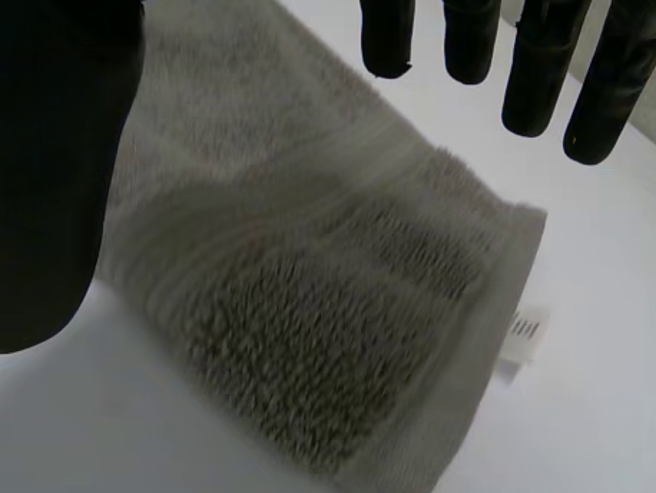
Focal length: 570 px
[request] At what distance from the camera does the small white label appear? It may not be in the frame, in which case answer 'skip'.
[reply] 9.5 inches
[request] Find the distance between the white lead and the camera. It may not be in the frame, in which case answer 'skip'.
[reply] skip
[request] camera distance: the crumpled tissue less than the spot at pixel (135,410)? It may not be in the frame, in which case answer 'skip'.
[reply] skip
